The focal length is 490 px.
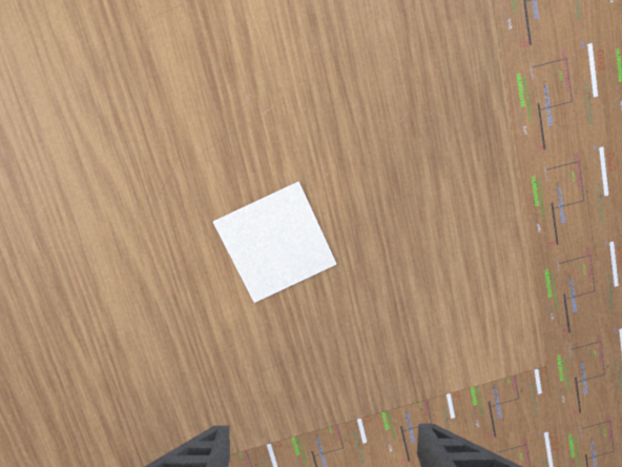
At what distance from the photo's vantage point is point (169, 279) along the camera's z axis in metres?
0.41

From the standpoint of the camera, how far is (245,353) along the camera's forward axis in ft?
1.42

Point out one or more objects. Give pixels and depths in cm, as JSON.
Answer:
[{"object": "tile", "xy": [275, 242], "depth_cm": 41.2}]

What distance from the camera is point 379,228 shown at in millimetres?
421

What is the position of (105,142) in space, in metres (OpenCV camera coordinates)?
(-0.161, -0.071, 0.384)

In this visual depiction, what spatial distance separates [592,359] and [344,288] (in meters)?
1.01

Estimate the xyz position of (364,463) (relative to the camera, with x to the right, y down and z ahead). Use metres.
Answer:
(0.125, 0.545, 1.170)

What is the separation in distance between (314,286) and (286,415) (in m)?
0.12

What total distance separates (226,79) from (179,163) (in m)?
0.08

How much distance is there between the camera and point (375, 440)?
1161 mm

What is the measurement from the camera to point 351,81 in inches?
15.51

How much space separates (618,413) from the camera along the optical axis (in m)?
1.22

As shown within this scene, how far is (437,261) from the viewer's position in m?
0.43

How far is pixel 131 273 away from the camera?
1.336 feet
